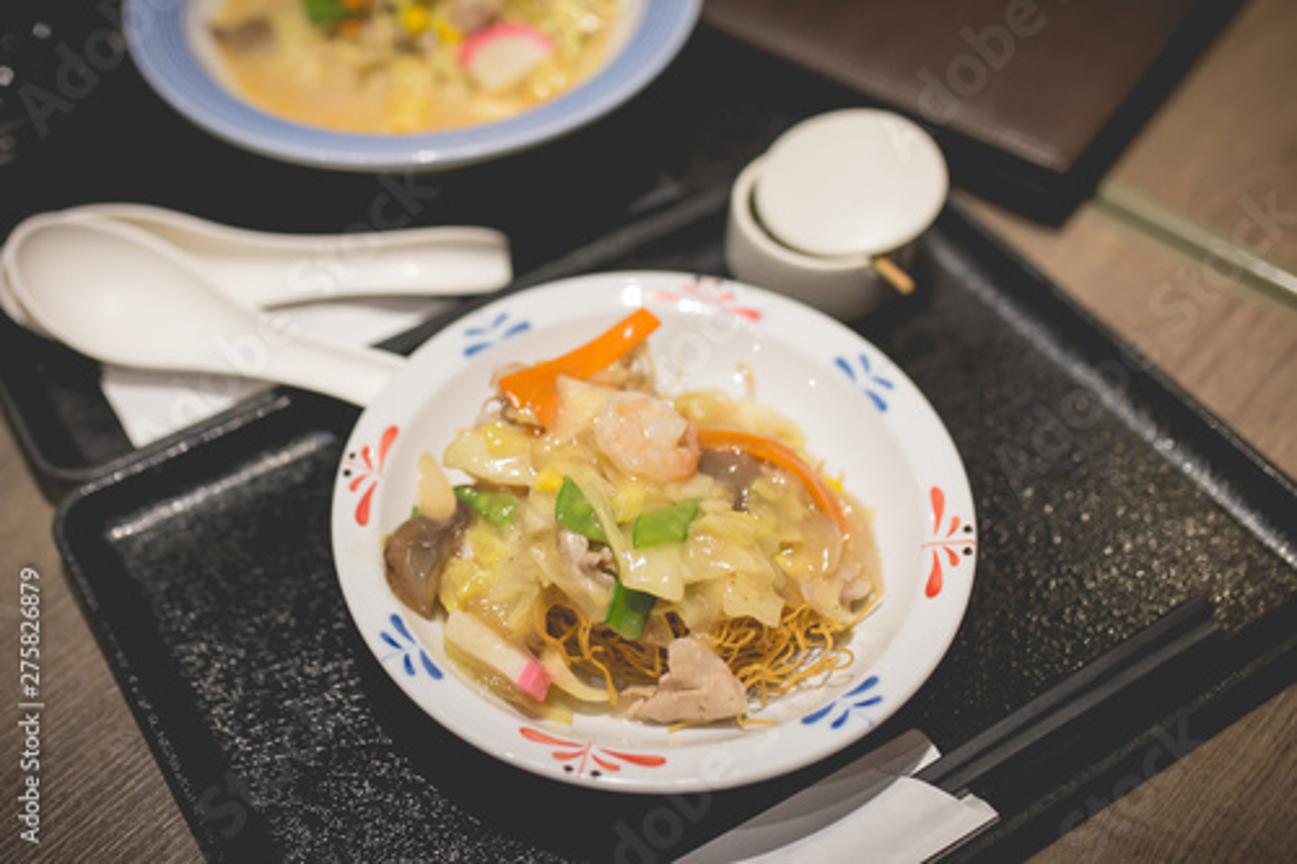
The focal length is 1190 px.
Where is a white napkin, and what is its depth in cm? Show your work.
Position in the image: (219, 393)
Endpoints: (118, 416), (444, 299)
Apparent size = sqrt((444 - 118)**2 + (416 - 299)**2) = 346 px
Physical size ~ 14.8 cm
Distance = focal length * physical size / apparent size = 1190 * 14.8 / 346 = 50.9 cm
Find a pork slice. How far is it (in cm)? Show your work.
Position in the image: (688, 688)
Endpoints: (626, 704), (735, 678)
Apparent size = sqrt((735 - 626)**2 + (704 - 678)**2) = 112 px
Physical size ~ 3.6 cm
Distance = focal length * physical size / apparent size = 1190 * 3.6 / 112 = 38.2 cm
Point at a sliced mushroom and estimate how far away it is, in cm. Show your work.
Position in the image: (424, 556)
Endpoints: (400, 600), (460, 502)
Apparent size = sqrt((460 - 400)**2 + (600 - 502)**2) = 115 px
Physical size ~ 4.0 cm
Distance = focal length * physical size / apparent size = 1190 * 4.0 / 115 = 41.4 cm
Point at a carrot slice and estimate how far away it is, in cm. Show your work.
Position in the image: (574, 367)
Endpoints: (512, 403), (657, 317)
Apparent size = sqrt((657 - 512)**2 + (403 - 317)**2) = 169 px
Physical size ~ 6.4 cm
Distance = focal length * physical size / apparent size = 1190 * 6.4 / 169 = 45.1 cm
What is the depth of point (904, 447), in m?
0.437
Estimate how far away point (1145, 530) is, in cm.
46.6
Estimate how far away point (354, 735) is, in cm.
41.6
